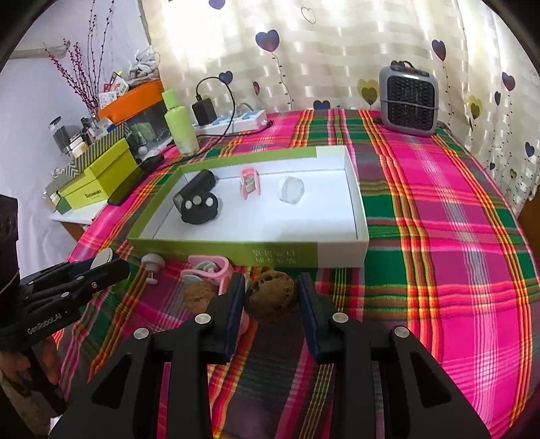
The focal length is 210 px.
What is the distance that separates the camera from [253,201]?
0.798 ft

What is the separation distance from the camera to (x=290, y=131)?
1.240 feet

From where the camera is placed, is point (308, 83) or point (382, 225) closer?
point (382, 225)

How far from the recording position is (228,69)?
470 mm

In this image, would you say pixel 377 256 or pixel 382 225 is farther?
pixel 382 225

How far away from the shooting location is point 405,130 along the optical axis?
297 mm

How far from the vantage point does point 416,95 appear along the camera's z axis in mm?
237

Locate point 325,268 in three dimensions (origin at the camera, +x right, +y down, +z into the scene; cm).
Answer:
(4.7, 3.4, 16.3)

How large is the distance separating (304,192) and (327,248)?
4.20 inches

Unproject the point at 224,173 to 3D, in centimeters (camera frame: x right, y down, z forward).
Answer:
(-6.3, -7.6, 28.5)

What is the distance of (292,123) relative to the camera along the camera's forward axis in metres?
0.412

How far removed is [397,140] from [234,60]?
477 millimetres

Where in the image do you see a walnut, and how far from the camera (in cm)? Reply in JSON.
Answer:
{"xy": [271, 295], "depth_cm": 10.7}

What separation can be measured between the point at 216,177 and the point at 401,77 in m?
0.361

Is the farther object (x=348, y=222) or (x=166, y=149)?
(x=166, y=149)

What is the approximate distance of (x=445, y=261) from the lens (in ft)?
0.436

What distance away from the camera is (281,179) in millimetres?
261

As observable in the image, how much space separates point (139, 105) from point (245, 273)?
59.7cm
